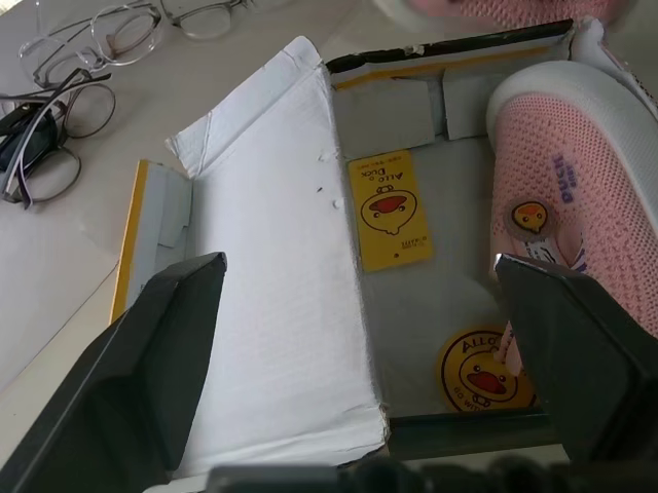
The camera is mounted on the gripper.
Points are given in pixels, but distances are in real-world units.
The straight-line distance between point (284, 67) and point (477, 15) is 5.6 inches.
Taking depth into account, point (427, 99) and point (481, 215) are 2.9 inches apart.
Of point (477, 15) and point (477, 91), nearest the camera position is point (477, 91).
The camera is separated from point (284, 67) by 8.8 inches.
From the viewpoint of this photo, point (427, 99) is 9.1 inches away.
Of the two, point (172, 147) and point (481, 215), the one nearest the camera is point (481, 215).
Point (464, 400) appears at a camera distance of 7.0 inches.
